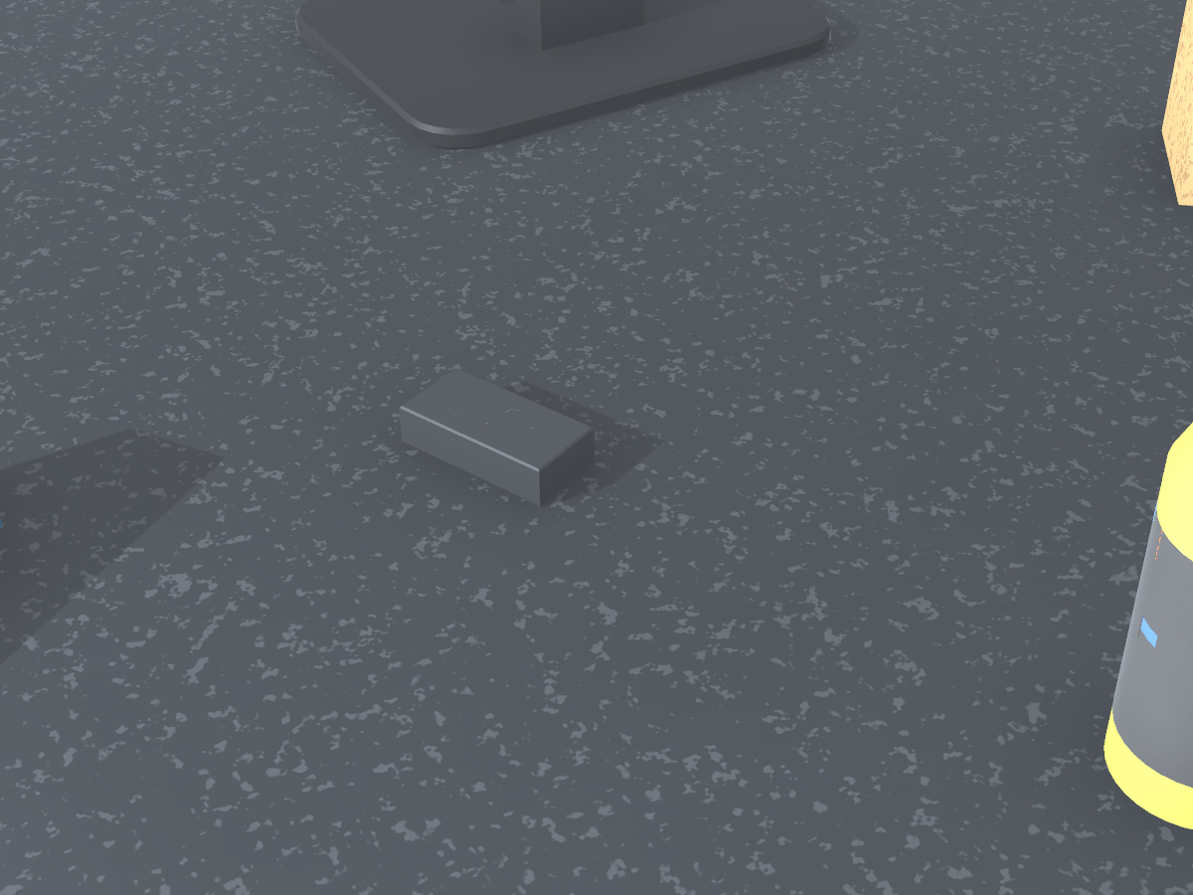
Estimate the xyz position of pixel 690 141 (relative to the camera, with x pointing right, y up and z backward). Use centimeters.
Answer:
(4.1, 13.2, -80.5)

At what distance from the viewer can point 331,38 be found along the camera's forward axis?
0.869 meters

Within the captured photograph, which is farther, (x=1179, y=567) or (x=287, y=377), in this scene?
(x=287, y=377)

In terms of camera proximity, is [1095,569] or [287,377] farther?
[287,377]

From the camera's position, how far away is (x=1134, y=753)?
491 mm

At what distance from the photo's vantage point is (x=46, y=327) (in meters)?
0.690

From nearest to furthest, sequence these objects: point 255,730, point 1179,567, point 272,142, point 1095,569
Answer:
1. point 1179,567
2. point 255,730
3. point 1095,569
4. point 272,142

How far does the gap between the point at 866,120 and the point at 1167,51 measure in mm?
165

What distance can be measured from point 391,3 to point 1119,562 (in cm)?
48.6

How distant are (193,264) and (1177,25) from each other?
19.24 inches

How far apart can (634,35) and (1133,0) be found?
25.6 centimetres

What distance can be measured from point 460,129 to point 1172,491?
1.390 feet

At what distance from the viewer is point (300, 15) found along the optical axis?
35.04 inches

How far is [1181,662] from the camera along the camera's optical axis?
46.4 centimetres

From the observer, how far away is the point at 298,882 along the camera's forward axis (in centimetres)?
47.9

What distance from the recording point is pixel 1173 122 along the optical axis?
0.781m

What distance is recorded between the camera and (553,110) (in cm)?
81.0

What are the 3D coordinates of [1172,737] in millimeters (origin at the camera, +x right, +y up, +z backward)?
(148, -74, -477)

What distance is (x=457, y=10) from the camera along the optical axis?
2.931 ft

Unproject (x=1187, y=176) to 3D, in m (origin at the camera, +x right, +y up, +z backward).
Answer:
(0.238, 0.109, -0.748)

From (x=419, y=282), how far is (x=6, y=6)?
0.347 m

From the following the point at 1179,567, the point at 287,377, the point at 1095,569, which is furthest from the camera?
the point at 287,377

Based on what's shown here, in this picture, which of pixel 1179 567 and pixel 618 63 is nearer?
pixel 1179 567
